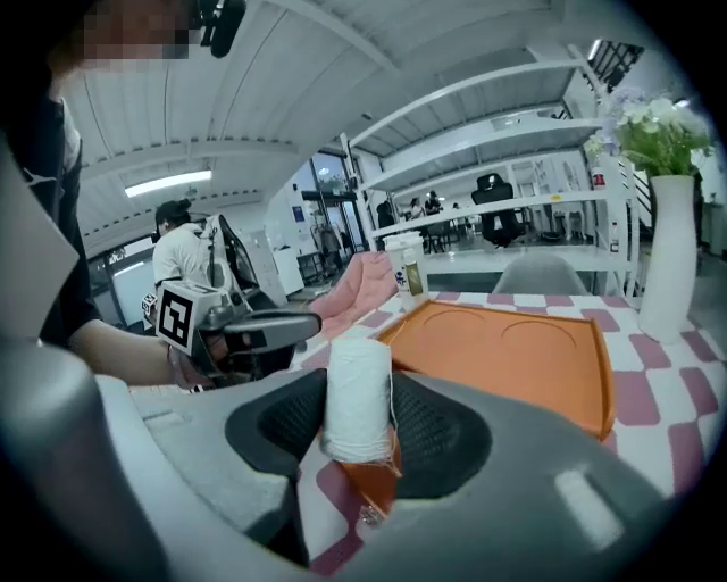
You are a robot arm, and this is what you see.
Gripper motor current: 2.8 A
Question: What's the as-the-crow-flies distance from the orange box at 511,352 to the spool at 358,388? I need it in cm.
Answer: 15cm.

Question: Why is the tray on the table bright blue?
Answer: It's orange, not blue.

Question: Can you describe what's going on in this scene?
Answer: A gripper is holding a roll of white thread above a table with a pink and white checkered covering. An orange tray, a cup and a white vase of flowers are on the table. Behind it are white shelves and several people in a large indoor space.

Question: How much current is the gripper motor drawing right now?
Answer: 2.8 A

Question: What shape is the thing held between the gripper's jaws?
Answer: It is roughly a cylinder.

